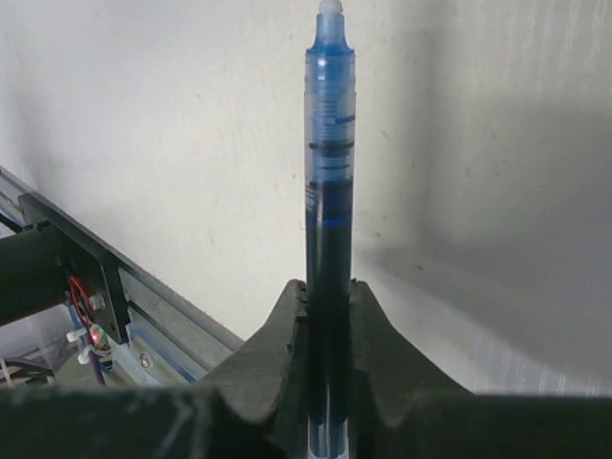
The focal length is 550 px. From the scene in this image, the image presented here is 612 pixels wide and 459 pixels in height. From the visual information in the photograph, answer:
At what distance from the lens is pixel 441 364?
5.88 inches

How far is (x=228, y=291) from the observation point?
0.784 ft

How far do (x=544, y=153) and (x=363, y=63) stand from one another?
5.3cm

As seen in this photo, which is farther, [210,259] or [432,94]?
[210,259]

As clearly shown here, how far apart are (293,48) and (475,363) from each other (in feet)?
0.33

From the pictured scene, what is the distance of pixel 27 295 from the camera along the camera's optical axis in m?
0.40

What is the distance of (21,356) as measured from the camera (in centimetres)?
73.5

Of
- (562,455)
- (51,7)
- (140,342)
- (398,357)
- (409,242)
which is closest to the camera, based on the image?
(562,455)

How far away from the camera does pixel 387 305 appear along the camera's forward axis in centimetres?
16.0

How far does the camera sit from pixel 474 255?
0.423ft

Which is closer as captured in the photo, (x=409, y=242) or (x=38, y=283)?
(x=409, y=242)

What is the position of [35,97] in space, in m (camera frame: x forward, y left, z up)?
(0.382, 0.185, 0.091)

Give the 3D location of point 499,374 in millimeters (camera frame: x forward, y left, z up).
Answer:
(134, -49, -36)

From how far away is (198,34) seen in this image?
194 millimetres

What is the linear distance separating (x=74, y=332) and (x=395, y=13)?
1.521 feet

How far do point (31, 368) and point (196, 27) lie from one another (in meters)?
0.68

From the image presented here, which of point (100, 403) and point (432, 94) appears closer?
point (100, 403)

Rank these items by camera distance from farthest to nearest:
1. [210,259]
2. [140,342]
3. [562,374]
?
[140,342] → [210,259] → [562,374]

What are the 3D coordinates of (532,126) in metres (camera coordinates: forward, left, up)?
(0.107, -0.046, 0.021)

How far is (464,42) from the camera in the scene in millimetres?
113

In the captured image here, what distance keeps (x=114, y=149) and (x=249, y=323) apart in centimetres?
12.8

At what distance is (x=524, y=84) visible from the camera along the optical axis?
0.11 metres

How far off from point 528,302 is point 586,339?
0.01 m
